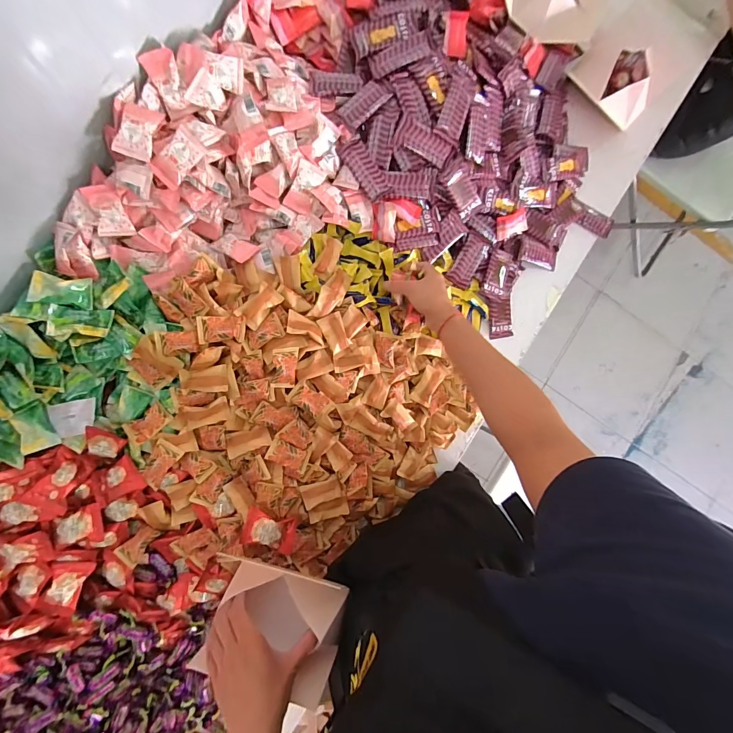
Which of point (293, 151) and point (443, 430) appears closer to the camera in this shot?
point (293, 151)

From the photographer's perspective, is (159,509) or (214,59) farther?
(159,509)

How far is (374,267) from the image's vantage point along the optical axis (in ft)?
2.012

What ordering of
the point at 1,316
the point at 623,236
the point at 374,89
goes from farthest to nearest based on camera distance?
the point at 623,236 → the point at 374,89 → the point at 1,316

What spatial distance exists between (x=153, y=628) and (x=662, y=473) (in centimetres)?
186.2

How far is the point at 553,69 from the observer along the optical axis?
690 millimetres

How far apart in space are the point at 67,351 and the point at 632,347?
1.878 meters

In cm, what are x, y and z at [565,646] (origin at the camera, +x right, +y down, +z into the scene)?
(9.6, 13.6, 17.7)

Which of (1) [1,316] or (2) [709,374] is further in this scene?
(2) [709,374]

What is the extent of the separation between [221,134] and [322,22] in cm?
27.0

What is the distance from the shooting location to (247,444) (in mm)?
561

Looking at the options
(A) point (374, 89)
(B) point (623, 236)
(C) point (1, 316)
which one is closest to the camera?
(C) point (1, 316)

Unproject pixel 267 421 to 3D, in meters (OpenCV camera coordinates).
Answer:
(-0.151, 0.083, 0.553)

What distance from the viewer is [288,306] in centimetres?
54.0

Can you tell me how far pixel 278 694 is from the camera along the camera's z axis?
0.362 meters

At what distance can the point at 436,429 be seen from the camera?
64.1 cm

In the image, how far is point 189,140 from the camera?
1.526ft

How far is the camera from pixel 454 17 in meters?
0.570

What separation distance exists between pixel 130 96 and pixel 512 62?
587mm

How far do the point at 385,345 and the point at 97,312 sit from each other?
0.411m

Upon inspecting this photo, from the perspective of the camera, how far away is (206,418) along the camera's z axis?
53.2cm

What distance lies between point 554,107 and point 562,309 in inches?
43.40

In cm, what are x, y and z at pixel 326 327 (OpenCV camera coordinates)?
(-6.1, -5.9, 55.0)
